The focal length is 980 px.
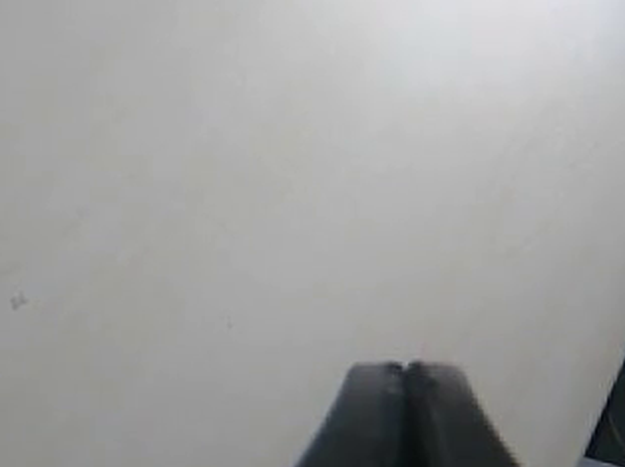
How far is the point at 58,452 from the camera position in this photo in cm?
29.6

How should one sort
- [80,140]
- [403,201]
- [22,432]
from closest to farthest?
[22,432]
[80,140]
[403,201]

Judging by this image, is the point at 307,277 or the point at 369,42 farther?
the point at 369,42

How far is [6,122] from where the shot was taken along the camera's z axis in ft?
1.048

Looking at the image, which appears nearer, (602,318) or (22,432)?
(22,432)

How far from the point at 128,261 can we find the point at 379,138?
0.105 meters

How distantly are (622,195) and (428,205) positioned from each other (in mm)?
93

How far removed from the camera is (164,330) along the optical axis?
0.317 meters

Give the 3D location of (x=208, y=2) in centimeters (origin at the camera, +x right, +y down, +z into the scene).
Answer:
(-3.8, -8.4, 35.8)

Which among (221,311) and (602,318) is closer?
(221,311)

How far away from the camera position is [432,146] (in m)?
0.374

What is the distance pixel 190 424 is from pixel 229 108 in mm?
110

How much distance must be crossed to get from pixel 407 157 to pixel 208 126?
77 mm

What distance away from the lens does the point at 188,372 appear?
0.316 meters

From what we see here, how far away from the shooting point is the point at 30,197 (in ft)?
1.034

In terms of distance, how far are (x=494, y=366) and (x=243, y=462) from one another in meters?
0.099

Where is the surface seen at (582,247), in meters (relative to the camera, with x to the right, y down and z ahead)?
(0.108, 0.006, 0.385)

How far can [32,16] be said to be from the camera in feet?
1.094

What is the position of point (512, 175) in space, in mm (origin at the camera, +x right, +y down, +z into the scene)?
(79, -23, 383)

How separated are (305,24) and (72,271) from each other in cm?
12.8

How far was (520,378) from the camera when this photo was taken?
0.357 m

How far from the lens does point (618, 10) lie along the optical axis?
434mm

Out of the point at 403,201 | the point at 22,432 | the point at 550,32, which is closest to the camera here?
the point at 22,432
